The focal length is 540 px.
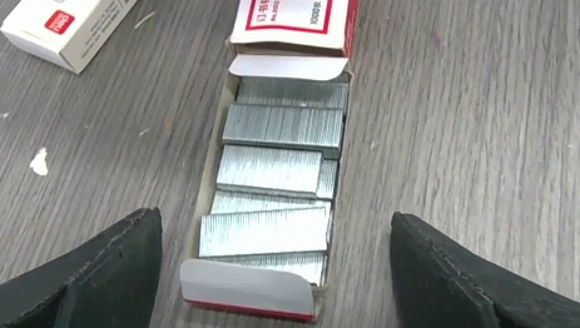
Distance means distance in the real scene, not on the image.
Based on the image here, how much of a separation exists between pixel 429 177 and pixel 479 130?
2.2 cm

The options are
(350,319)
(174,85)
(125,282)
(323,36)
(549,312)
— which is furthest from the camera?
(174,85)

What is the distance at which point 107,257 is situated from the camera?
0.346 ft

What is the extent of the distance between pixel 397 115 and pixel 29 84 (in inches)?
5.26

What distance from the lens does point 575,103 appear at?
16.3 cm

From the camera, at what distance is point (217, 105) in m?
0.18

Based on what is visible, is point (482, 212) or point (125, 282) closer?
point (125, 282)

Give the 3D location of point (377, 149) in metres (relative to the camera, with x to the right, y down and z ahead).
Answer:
(0.027, -0.004, 0.166)

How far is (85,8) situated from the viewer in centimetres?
18.8

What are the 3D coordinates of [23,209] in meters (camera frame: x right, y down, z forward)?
(-0.088, 0.015, 0.176)

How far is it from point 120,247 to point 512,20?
14.3 centimetres

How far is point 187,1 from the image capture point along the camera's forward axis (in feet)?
0.67

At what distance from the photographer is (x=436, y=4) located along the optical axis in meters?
0.19

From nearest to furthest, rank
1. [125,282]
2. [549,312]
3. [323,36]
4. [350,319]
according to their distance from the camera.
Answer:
[549,312]
[125,282]
[350,319]
[323,36]

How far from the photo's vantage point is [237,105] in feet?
0.54

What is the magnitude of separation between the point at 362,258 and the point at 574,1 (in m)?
0.11

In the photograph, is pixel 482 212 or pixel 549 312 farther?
pixel 482 212

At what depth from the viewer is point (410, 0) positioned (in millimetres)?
188

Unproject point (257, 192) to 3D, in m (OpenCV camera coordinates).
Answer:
(-0.009, 0.008, 0.158)

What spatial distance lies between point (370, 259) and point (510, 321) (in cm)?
7.9

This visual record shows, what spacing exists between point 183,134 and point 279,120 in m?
0.04

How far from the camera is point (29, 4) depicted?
0.631ft

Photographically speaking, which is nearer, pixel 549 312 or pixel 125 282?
pixel 549 312
